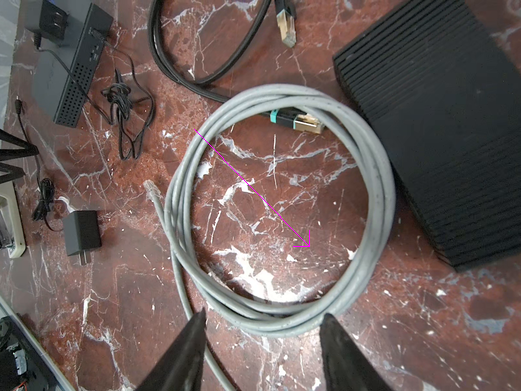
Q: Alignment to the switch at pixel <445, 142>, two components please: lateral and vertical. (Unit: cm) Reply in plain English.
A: 10.2 cm right and 5.9 cm up.
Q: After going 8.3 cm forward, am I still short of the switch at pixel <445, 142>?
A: No.
